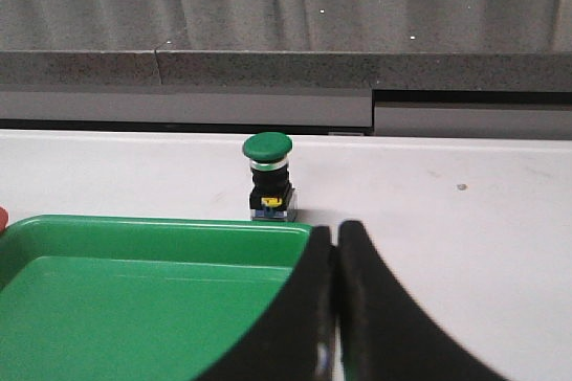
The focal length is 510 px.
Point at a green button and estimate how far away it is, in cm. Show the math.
Position in the image: (266, 147)
Endpoints: (243, 147), (291, 147)
Size in pixels = 291 - 243 = 48 px
True size ≈ 3.6 cm
Depth = focal length × true size / size in pixels = 510 × 3.6 / 48 = 38.2 cm
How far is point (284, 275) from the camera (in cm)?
37.2
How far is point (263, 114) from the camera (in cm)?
57.0
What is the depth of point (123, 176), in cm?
50.6
